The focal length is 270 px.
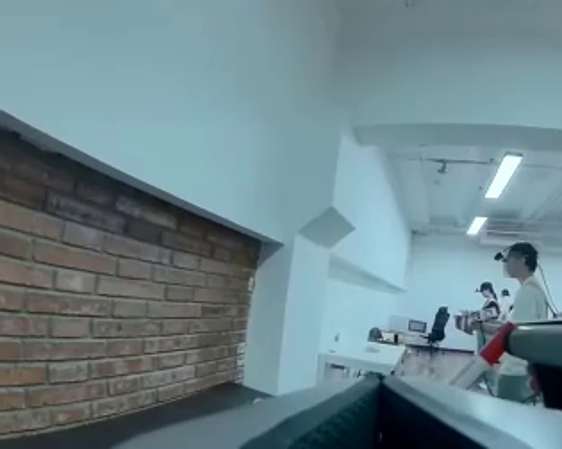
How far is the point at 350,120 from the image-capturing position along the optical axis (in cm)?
143.3

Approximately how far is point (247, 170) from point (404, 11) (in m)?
1.631

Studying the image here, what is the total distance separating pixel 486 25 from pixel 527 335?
1.998 m

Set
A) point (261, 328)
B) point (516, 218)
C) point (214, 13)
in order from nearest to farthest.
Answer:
point (214, 13) < point (261, 328) < point (516, 218)

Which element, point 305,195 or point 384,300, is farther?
point 384,300

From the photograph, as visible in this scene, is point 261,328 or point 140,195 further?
point 261,328

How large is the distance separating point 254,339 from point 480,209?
4531 mm

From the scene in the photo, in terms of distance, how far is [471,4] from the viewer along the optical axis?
124.0 centimetres

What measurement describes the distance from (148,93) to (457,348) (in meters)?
5.495

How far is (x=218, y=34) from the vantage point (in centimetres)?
85.7

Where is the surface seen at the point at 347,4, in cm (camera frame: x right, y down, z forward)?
(34.8, -156.5, 159.8)

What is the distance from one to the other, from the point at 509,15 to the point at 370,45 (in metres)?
0.972

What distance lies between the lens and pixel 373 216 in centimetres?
271.8

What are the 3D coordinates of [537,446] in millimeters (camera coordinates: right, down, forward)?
(54, 52, 31)

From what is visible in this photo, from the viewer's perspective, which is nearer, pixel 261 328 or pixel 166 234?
pixel 166 234

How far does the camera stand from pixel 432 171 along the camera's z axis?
3.222 meters

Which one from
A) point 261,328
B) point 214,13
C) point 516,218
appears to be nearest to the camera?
point 214,13

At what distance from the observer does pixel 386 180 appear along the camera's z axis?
314.9 centimetres

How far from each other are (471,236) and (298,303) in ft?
14.536

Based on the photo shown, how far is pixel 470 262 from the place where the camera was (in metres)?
4.049

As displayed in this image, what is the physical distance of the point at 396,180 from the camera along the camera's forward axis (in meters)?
3.620

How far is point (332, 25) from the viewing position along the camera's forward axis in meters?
1.581

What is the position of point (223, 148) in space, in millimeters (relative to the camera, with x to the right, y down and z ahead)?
(-199, -256, 946)
